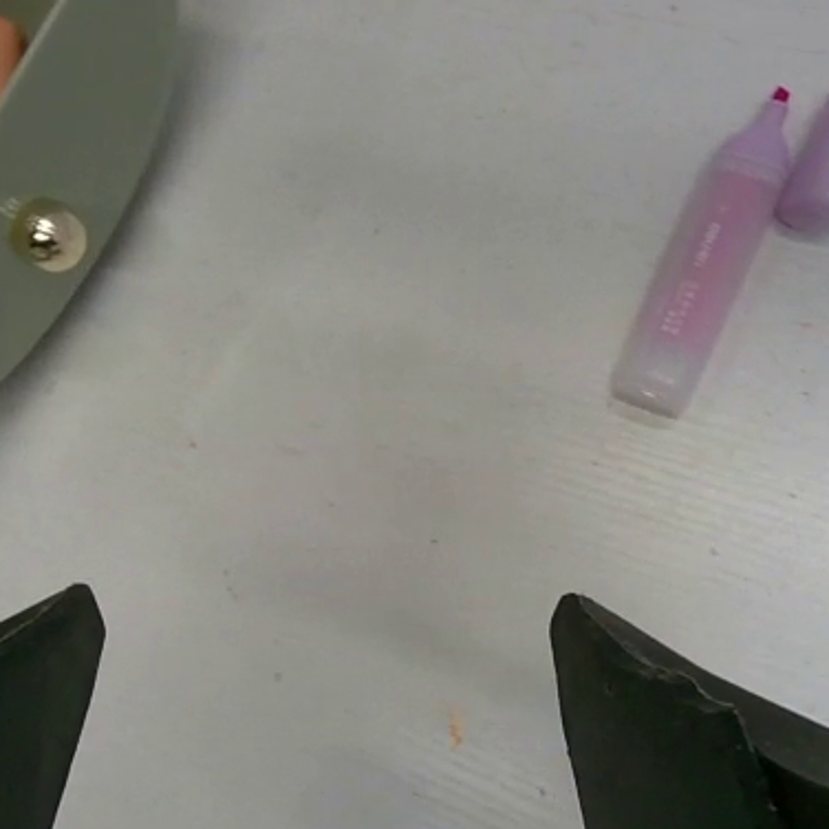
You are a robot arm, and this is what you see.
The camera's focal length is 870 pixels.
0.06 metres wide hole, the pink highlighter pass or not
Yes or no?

yes

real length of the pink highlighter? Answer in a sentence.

From one end to the other, the pink highlighter is roughly 0.106 metres.

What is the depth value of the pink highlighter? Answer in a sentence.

As far as I can tell, the pink highlighter is 0.264 metres from the camera.

